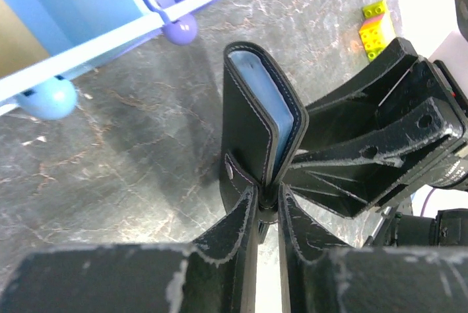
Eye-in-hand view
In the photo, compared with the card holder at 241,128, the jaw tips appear lower.
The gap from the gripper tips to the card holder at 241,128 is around 3.6 cm.
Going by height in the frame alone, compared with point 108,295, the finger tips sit higher.
